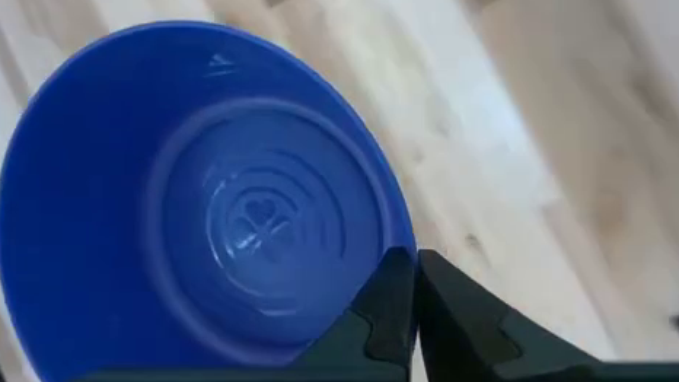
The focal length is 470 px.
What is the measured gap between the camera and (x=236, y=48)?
12.6cm

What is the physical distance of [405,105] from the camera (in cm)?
35.4

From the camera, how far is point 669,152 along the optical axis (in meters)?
0.31

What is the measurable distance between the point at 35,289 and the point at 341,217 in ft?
0.30

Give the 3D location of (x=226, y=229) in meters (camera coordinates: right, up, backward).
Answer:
(-0.037, -0.013, -0.158)

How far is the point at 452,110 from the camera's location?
347 millimetres

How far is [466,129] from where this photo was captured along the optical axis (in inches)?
13.57

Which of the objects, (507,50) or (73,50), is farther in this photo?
(73,50)

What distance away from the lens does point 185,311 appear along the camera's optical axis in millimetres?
161

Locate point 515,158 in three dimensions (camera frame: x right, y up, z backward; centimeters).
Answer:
(12.8, 2.4, -33.7)

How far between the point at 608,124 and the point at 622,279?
0.11 meters

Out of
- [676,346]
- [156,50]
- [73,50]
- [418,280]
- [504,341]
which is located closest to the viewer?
[504,341]

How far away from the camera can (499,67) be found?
1.113ft

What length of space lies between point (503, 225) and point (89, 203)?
273mm

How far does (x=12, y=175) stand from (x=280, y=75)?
7.9cm

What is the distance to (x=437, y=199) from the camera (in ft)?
1.15

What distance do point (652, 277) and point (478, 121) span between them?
0.16m

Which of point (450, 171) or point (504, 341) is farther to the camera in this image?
point (450, 171)

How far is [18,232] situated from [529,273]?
1.002ft

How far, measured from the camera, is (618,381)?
0.04m

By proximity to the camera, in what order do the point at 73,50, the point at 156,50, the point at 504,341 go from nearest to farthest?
the point at 504,341, the point at 156,50, the point at 73,50

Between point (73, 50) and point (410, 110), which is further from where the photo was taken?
point (73, 50)

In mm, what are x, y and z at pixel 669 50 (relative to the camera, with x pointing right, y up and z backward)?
(231, 98, -314)
